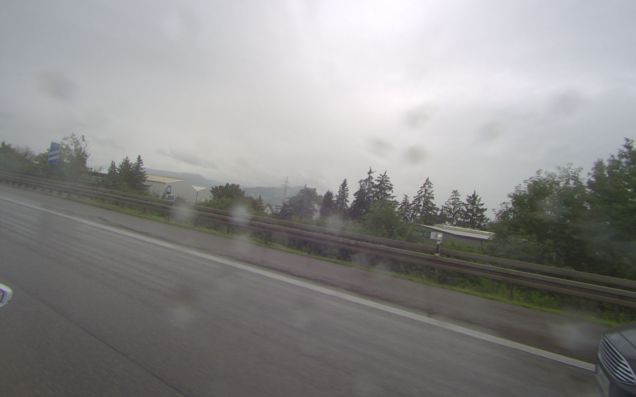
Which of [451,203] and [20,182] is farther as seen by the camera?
[451,203]

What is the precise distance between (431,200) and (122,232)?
70.9 metres

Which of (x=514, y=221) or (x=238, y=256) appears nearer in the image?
(x=238, y=256)

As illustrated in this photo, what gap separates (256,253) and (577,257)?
42.6 feet

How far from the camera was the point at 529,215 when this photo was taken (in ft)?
43.2

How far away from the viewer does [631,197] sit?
38.8ft

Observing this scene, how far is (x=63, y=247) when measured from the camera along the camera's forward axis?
6755 millimetres

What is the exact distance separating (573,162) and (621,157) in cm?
192

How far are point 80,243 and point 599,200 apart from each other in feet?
50.4

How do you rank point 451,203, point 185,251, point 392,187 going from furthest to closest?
point 451,203 > point 392,187 > point 185,251

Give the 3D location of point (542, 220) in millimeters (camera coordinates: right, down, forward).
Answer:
(9131, 531, 13362)

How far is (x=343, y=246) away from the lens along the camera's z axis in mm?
10172

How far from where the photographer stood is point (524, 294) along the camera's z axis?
43.8ft

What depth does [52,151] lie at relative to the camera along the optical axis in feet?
80.4

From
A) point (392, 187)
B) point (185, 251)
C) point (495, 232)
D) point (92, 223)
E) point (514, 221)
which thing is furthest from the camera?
point (392, 187)

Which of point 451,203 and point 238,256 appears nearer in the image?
point 238,256

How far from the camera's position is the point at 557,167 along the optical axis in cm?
1390

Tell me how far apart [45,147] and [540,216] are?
31.6 meters

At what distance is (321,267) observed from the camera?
28.3ft

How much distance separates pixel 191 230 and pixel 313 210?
52.5 metres

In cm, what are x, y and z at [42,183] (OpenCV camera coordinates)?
(-2058, -172, 2429)

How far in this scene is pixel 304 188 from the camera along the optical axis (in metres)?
64.3

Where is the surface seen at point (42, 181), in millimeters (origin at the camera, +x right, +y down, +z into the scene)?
(-20619, -1825, 24306)
